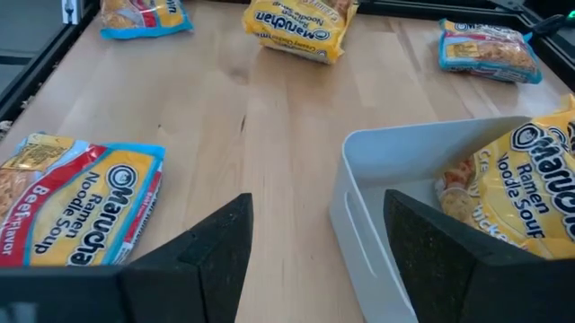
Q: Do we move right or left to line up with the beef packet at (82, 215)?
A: Easy: left.
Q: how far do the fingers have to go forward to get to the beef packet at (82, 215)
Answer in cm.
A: 9.0 centimetres from the fingertips.
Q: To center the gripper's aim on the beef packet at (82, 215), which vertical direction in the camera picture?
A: Shift down, then it points at the beef packet at (82, 215).
